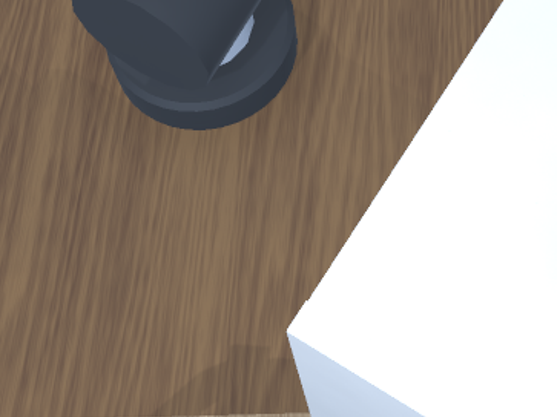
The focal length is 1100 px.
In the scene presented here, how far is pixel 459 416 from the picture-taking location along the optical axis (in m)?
0.359

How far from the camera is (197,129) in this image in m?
0.711

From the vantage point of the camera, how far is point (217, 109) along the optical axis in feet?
2.255

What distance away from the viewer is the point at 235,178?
0.701 meters

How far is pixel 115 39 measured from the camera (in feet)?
2.151

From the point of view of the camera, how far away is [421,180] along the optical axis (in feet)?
1.282
